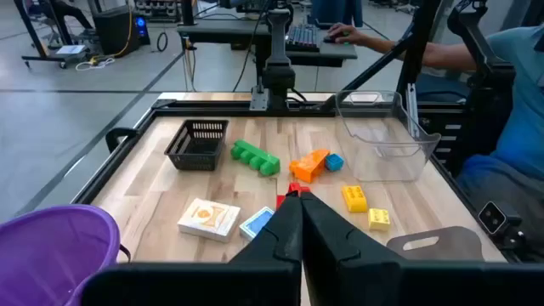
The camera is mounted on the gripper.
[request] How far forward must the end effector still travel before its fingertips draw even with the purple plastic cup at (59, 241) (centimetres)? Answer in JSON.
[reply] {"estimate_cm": 19.5}
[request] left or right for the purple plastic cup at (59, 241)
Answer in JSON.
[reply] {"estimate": "left"}
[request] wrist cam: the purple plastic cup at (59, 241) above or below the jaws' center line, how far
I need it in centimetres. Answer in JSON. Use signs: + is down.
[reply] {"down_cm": 16.9}
